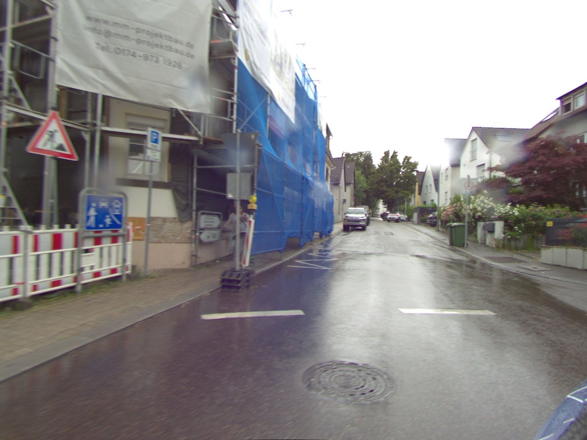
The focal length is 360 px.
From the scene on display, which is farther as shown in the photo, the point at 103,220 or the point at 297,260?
the point at 297,260

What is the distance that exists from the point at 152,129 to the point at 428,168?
6594cm

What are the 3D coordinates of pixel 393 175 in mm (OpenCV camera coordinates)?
(17876, -7757, 65358)

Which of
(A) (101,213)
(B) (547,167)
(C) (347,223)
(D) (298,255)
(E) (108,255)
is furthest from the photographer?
(C) (347,223)

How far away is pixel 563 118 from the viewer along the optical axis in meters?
23.7

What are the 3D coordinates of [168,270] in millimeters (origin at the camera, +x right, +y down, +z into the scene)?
(-2882, 1114, 8326)

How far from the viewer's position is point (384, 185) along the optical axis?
6333 cm

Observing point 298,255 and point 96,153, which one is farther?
point 298,255

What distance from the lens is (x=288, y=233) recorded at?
11390 millimetres

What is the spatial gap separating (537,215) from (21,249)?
683 inches

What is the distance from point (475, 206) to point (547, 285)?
11.2 metres

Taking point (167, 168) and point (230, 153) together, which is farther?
point (167, 168)

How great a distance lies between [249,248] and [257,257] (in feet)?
8.17

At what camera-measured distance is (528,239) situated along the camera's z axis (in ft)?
50.7

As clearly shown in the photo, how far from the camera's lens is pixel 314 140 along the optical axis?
18661 millimetres

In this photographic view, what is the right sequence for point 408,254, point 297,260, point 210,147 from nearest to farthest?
point 210,147, point 297,260, point 408,254

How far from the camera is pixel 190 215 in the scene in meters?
8.86

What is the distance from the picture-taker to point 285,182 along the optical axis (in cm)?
1097

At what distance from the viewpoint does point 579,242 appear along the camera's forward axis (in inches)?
410

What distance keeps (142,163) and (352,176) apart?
5649cm

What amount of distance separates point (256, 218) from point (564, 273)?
809 centimetres

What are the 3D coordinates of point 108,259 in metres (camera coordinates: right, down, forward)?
(-4.15, 0.84, 8.08)

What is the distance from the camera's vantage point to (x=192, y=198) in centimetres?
910
